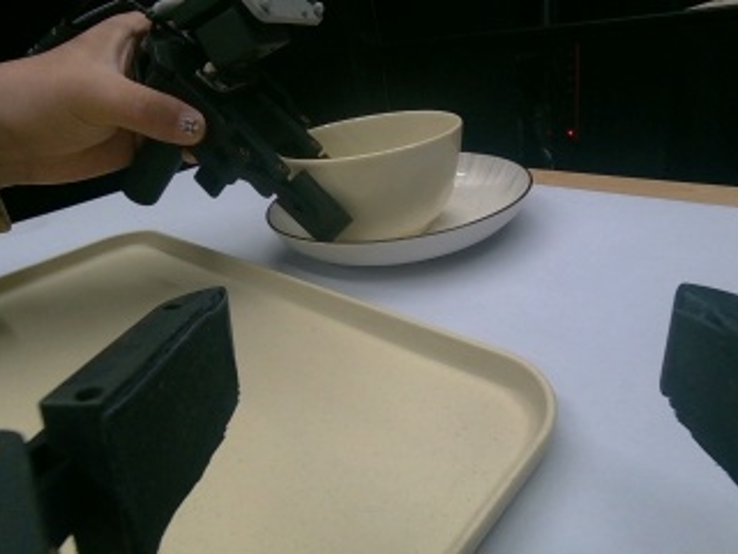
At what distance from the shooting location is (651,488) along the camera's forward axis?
0.145m

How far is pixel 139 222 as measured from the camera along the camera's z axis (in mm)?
469

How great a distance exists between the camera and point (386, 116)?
37.1cm

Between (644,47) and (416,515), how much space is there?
1.705 meters

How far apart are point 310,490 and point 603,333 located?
140 millimetres

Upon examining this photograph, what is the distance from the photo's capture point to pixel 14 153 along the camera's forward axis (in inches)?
10.44

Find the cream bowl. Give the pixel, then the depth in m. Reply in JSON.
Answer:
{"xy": [388, 171], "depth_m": 0.274}

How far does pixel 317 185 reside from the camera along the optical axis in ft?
0.931

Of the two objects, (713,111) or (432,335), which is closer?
(432,335)

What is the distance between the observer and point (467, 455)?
0.166 m

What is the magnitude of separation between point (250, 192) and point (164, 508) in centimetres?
45.8

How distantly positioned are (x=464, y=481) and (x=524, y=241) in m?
0.190

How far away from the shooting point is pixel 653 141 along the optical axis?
154.0 cm

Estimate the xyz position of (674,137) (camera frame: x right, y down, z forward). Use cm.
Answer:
(95.3, -43.6, 149.1)

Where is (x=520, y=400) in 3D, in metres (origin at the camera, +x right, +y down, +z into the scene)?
(0.056, 0.046, 0.182)

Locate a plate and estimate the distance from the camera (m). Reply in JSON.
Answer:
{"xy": [485, 197], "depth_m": 0.355}

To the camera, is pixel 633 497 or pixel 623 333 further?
pixel 623 333

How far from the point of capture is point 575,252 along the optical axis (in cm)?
28.6

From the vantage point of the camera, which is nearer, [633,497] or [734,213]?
[633,497]
